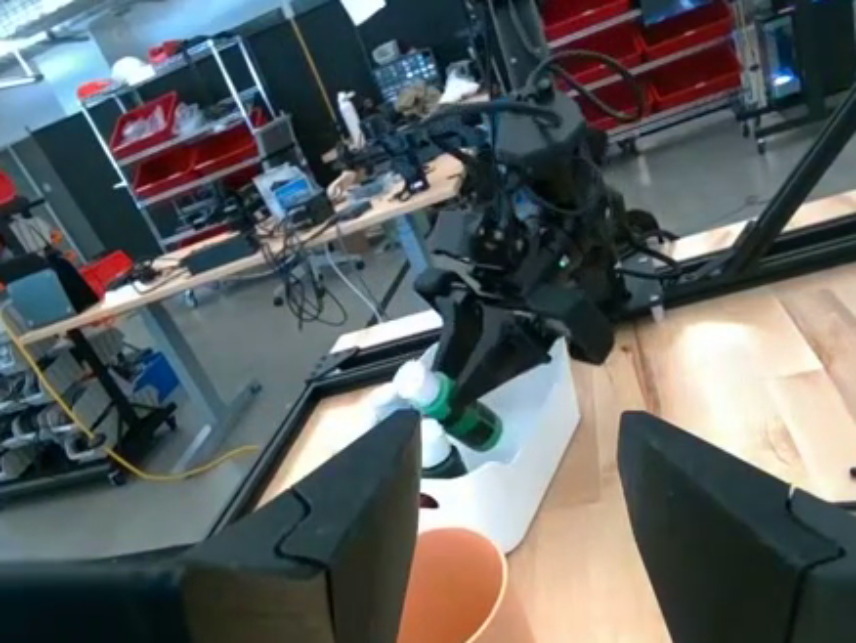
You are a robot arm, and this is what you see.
so is the white cap @ (415, 380) left of the tool tip or what
Return a boolean.
true
If the gripper moves 6 inches in the direction it points, is it still short of the white cap @ (415, 380), or not? Return a boolean.
true
